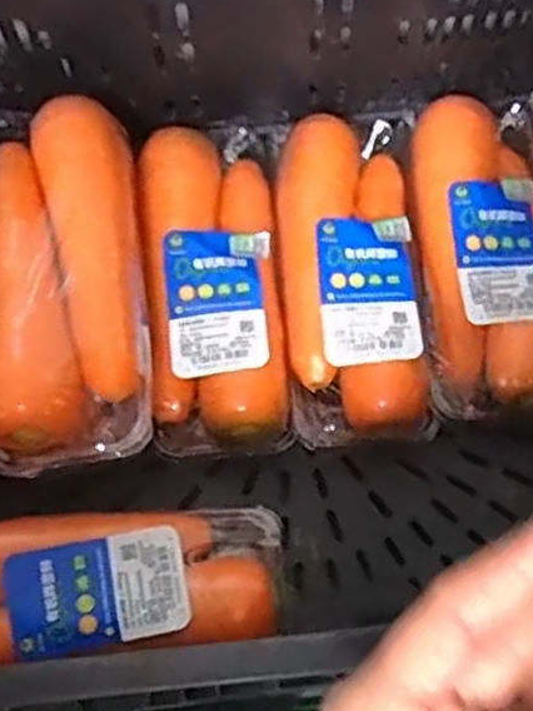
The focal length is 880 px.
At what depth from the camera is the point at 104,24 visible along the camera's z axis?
1.779 ft

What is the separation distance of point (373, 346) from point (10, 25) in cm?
28.9

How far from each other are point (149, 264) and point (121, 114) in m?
0.118

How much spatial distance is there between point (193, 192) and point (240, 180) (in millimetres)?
39

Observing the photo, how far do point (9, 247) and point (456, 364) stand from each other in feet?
0.935

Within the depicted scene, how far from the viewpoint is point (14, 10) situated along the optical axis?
0.529 m

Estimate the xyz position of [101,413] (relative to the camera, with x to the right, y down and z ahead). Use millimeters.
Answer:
(-97, 34, 517)

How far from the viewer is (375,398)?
1.795ft

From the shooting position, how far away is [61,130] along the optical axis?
54.0 cm

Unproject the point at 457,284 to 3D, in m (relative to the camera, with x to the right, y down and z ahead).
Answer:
(0.123, -0.045, 0.569)

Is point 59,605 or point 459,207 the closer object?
point 59,605

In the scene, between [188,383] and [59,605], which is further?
[188,383]

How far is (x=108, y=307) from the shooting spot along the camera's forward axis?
1.661 feet

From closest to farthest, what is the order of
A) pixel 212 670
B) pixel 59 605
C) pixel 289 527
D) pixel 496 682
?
pixel 496 682, pixel 212 670, pixel 59 605, pixel 289 527

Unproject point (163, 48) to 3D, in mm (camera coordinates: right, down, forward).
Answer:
(-64, -189, 559)

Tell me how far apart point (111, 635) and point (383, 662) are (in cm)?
30.1

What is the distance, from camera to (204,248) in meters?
0.581

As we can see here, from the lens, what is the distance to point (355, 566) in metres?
0.547

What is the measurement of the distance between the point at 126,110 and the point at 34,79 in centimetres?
6.4

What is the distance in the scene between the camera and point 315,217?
58.5 centimetres

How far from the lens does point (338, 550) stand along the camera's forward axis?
55.0 centimetres

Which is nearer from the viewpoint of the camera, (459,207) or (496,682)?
(496,682)

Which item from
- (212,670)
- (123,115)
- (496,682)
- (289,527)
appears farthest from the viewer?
(123,115)
